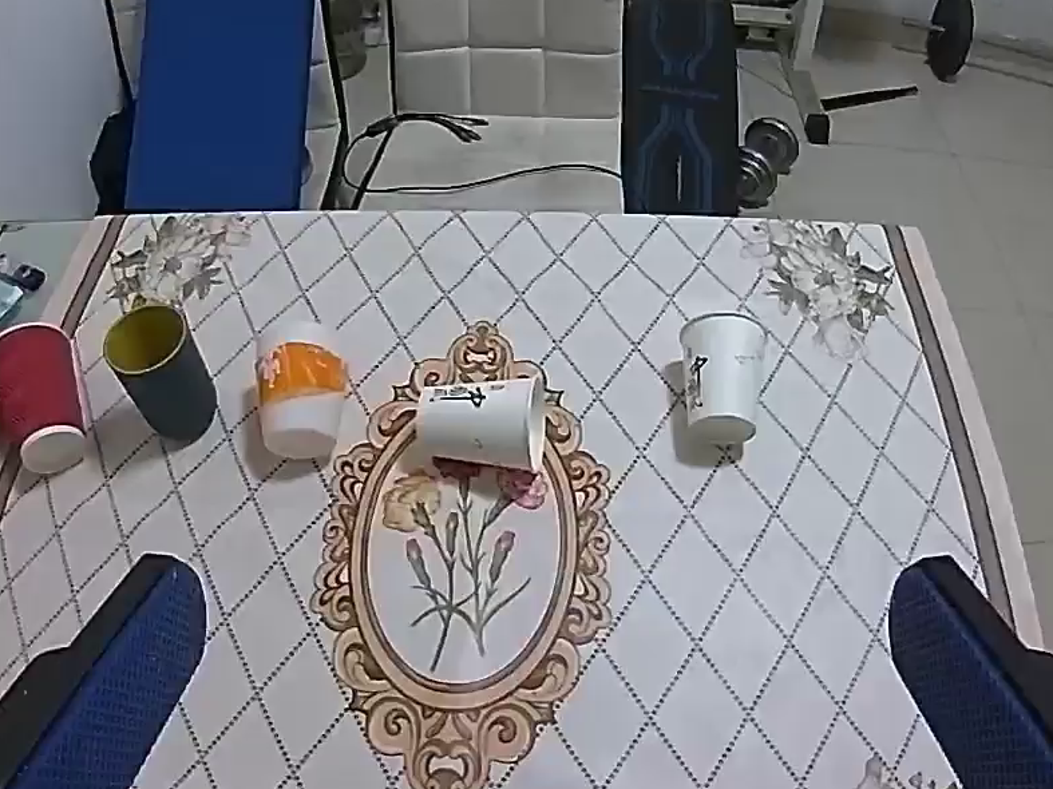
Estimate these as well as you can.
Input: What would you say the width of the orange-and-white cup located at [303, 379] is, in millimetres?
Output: 70
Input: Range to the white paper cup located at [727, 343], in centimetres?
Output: 63.9
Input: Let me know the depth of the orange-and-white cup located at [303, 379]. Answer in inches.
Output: 23.9
